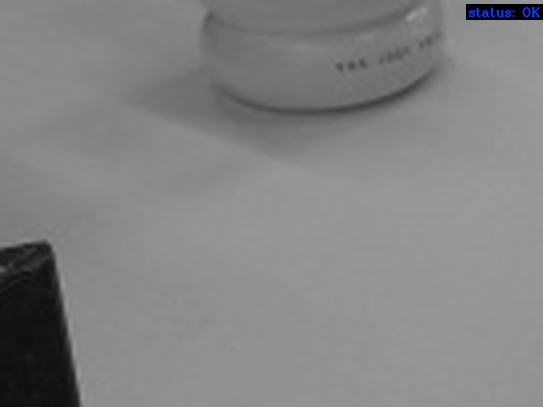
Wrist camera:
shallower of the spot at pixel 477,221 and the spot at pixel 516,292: the spot at pixel 516,292
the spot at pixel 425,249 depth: 26.2 cm
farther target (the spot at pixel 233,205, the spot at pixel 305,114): the spot at pixel 305,114
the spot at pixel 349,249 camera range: 26.9 cm
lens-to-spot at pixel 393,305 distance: 24.0 cm
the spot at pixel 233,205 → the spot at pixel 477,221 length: 8.3 cm
